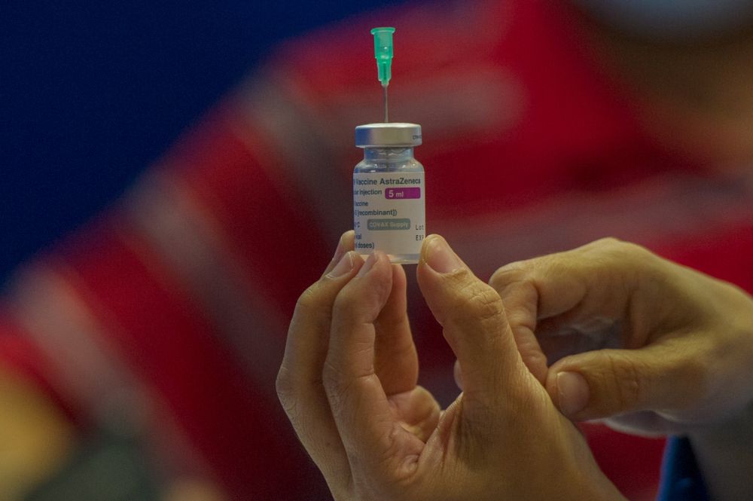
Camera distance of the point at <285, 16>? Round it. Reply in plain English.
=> The point at <285, 16> has a depth from the camera of 44 centimeters.
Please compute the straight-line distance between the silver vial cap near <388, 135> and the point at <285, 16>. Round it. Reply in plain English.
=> Measured in 3D, the distance from the silver vial cap near <388, 135> to the point at <285, 16> is 15 centimeters.
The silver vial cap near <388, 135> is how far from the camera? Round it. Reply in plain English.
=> The distance between the camera and the silver vial cap near <388, 135> comes out to 31 centimeters.
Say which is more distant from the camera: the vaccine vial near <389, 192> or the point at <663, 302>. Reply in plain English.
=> When the vaccine vial near <389, 192> and the point at <663, 302> are compared by camera distance, the farther is the point at <663, 302>.
